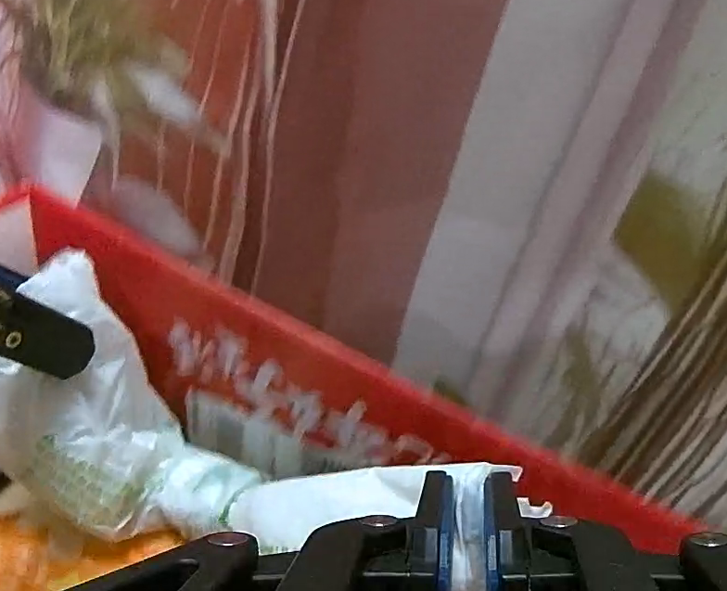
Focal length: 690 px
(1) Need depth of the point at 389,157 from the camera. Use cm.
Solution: 38
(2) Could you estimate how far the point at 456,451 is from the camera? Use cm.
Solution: 22
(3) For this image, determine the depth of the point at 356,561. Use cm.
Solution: 8
